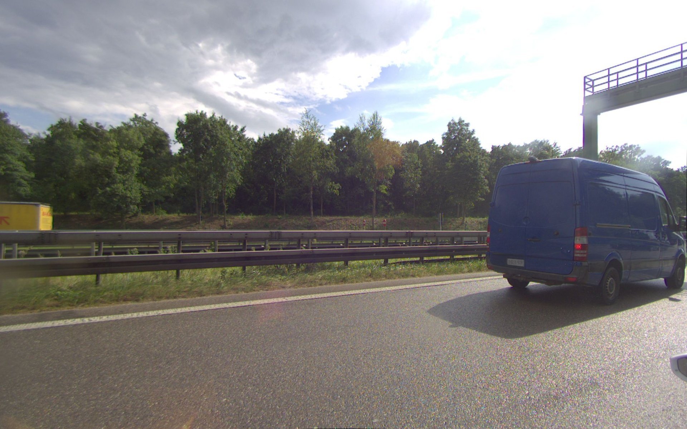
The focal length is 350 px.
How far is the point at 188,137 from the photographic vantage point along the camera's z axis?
49.0 m

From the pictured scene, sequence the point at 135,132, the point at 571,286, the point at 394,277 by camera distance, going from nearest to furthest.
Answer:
the point at 571,286
the point at 394,277
the point at 135,132

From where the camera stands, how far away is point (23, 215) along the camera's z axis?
109 feet

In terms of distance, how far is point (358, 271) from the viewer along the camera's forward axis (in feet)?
27.9

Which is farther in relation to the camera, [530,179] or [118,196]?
[118,196]

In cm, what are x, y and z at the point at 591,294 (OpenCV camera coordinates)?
(433, 131, 622)

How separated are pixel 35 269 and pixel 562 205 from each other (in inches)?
345

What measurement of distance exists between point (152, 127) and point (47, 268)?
53609 millimetres

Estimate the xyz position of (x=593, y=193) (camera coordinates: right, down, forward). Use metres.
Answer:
(4.51, -0.42, 6.41)

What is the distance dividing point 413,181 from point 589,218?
60955 mm

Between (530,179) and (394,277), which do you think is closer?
(530,179)

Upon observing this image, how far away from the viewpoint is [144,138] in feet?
164

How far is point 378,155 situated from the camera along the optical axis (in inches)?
2118

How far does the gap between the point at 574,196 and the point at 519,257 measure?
4.40 ft

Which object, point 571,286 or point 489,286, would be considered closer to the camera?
point 571,286

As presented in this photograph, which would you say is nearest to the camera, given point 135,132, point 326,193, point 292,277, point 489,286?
point 489,286

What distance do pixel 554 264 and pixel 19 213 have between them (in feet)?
143

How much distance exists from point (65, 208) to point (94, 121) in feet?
39.7

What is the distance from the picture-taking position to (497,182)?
272 inches

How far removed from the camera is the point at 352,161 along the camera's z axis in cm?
6557

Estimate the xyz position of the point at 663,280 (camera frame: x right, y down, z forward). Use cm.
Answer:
(739, 142, 820)

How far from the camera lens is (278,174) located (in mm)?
67232

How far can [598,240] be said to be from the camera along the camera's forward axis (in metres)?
6.42
